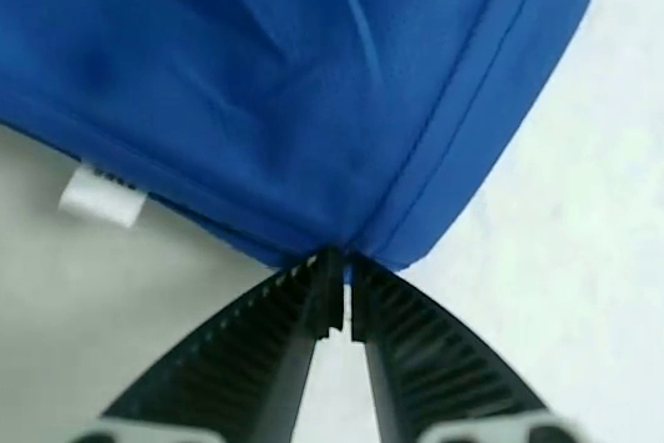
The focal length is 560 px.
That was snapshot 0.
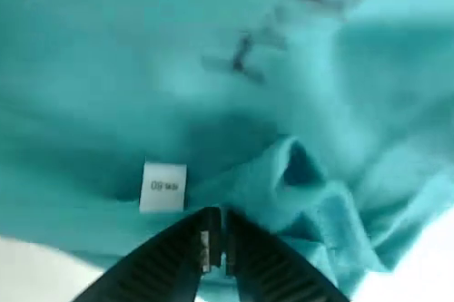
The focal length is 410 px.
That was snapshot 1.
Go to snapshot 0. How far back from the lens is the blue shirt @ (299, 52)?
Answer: I'd say 12.8 centimeters.
